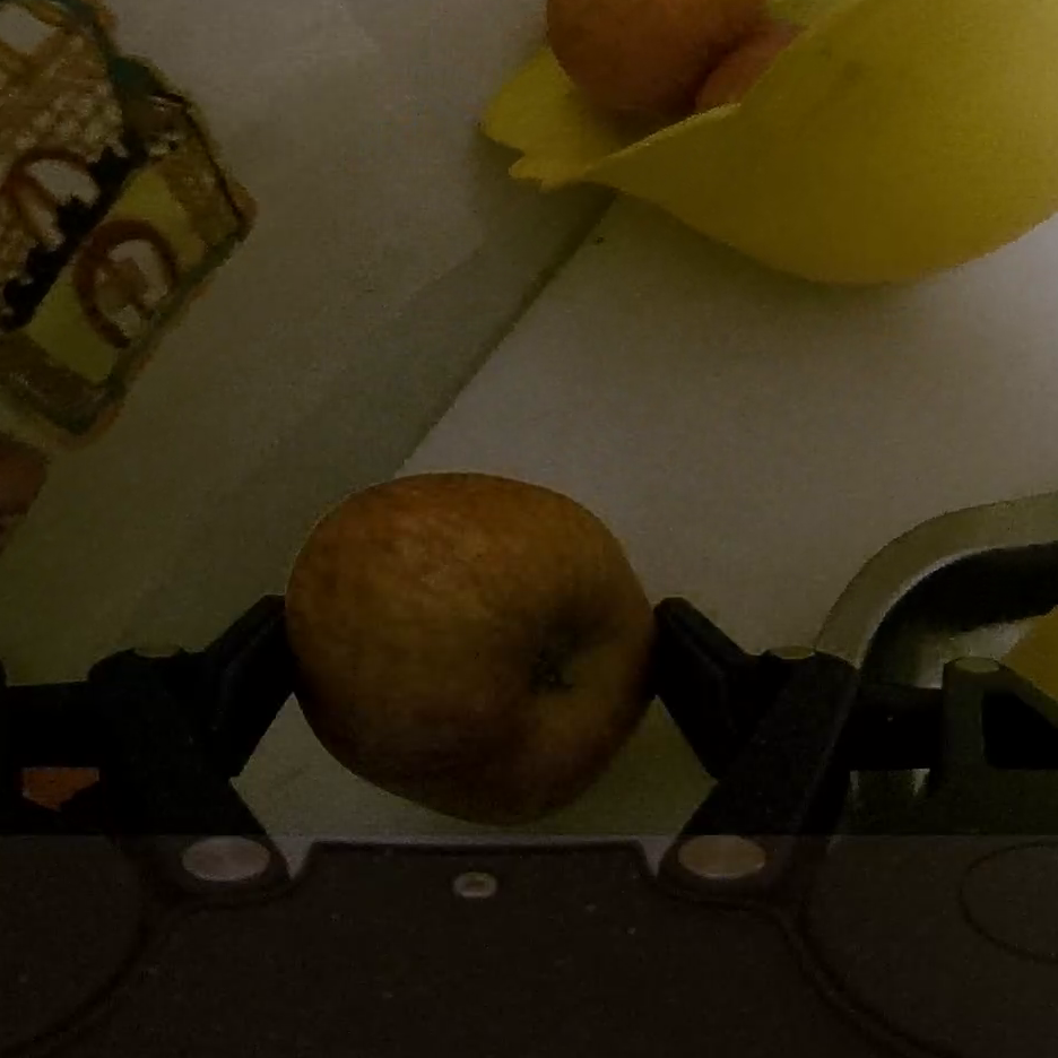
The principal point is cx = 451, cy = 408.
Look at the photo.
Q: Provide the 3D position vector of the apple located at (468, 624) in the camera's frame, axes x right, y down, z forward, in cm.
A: (-0.1, 2.7, 10.7)
